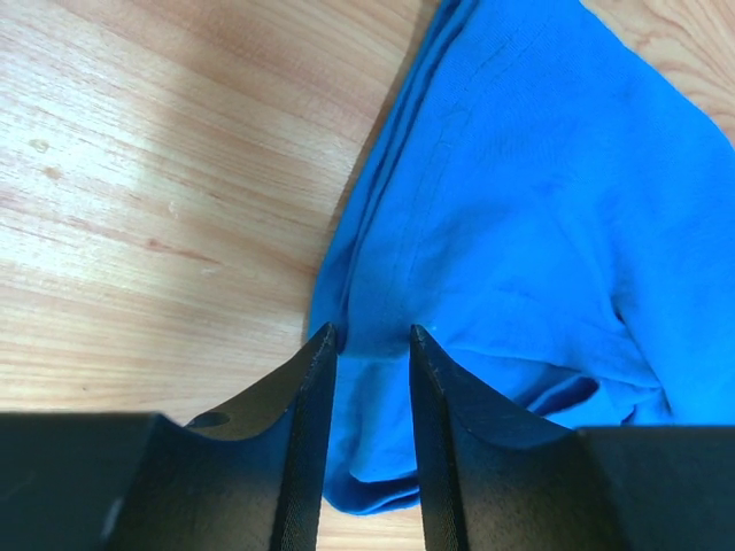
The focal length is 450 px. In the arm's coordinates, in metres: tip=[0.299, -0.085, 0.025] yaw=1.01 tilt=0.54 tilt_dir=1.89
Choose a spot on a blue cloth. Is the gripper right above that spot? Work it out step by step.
Blue cloth: at (517, 207)
Going straight down, the gripper lands at: (368, 335)
Gap right in the picture ≈ 0.058 m
Gap up in the picture ≈ 0.038 m
Picture right, in the arm's axes = (cos(yaw), sin(yaw)) = (cos(1.01), sin(1.01)) = (0.532, 0.847)
Picture up, in the arm's axes = (-sin(yaw), cos(yaw)) = (-0.847, 0.532)
Move = gap right × picture right + gap up × picture up = 0.058 × (0.532, 0.847) + 0.038 × (-0.847, 0.532) = (-0.001, 0.069) m
Target = tip + move = (0.299, -0.085) + (-0.001, 0.069) = (0.298, -0.016) m
Distance to move = √((-0.001)² + 0.069²) = 0.069 m
Lined up (within 0.02 m)? 0.069 ≥ 0.02, so no
